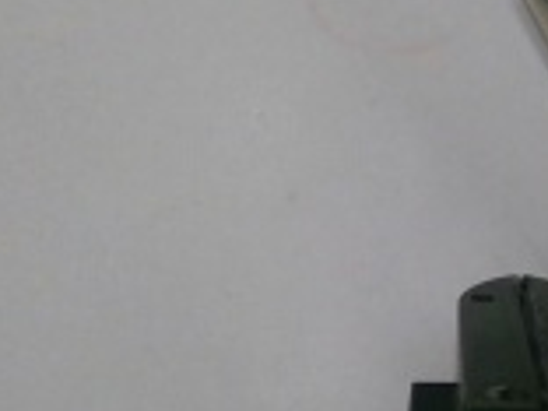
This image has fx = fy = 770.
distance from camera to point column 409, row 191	12.7 centimetres
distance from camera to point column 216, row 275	13.1 centimetres
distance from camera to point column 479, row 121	12.9 centimetres
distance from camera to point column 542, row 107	12.7 centimetres
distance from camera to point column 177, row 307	13.1 centimetres
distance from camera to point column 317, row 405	11.5 centimetres
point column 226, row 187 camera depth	13.9 centimetres
